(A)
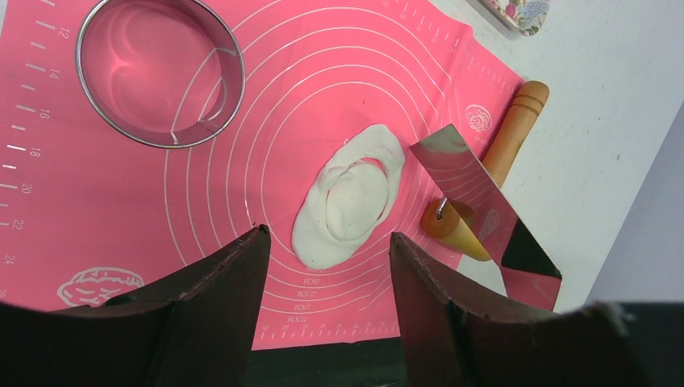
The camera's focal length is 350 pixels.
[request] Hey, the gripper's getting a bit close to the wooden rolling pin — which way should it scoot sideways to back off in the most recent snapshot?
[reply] left
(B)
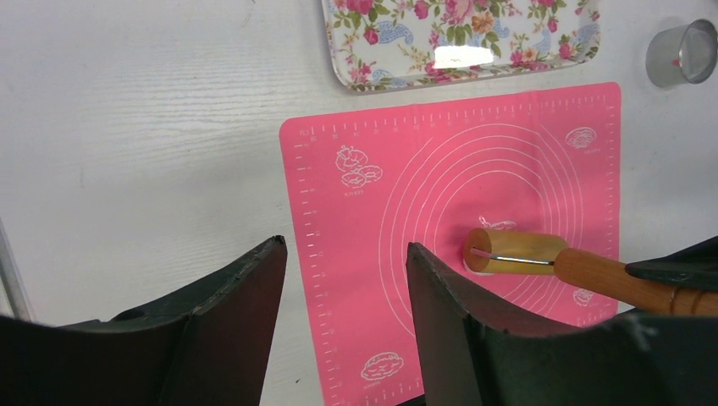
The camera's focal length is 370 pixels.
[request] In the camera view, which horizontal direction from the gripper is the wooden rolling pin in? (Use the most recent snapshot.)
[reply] right
